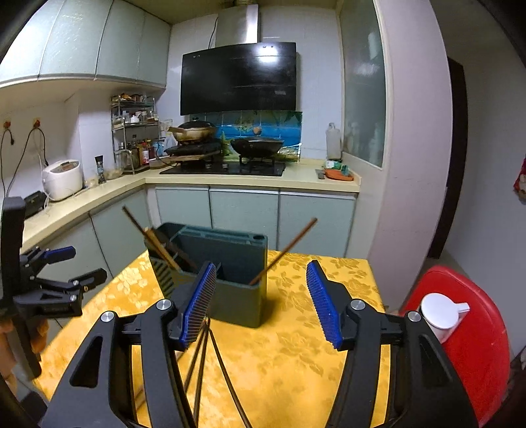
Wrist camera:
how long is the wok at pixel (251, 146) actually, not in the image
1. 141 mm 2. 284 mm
2
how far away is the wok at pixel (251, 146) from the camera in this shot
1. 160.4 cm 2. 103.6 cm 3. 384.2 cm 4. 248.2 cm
2
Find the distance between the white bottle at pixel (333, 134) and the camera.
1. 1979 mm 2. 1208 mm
2
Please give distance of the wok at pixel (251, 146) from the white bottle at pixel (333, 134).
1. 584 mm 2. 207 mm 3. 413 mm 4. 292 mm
1
